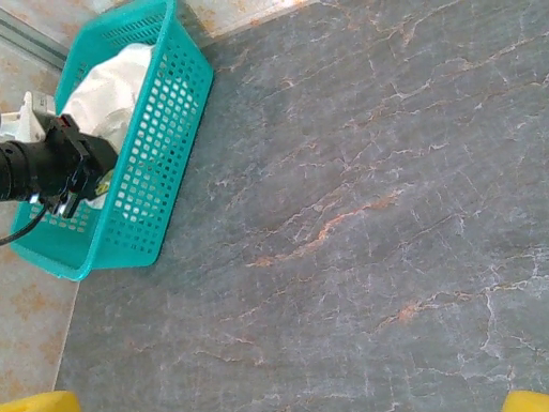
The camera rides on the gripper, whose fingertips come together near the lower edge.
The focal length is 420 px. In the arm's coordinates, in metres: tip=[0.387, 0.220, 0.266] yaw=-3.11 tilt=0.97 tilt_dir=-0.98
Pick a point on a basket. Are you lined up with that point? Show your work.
Basket: pixel (117, 235)
Going straight down, the gripper lands at: (512, 398)
Error right in the image ≈ -0.369 m
Error up in the image ≈ 0.175 m
Image right, in the arm's axes = (cos(yaw), sin(yaw)) = (cos(-3.11), sin(-3.11)) = (-1.000, -0.032)
Image up, in the arm's axes = (-sin(yaw), cos(yaw)) = (0.032, -1.000)
Move = error right × image right + error up × image up = -0.369 × (-1.000, -0.032) + 0.175 × (0.032, -1.000) = (0.375, -0.163) m
New position = tip + move = (0.387, 0.220) + (0.375, -0.163) = (0.762, 0.057) m
Distance to move = √(0.375² + (-0.163)²) = 0.409 m
Lined up (within 0.02 m)? 0.409 ≥ 0.02, so no
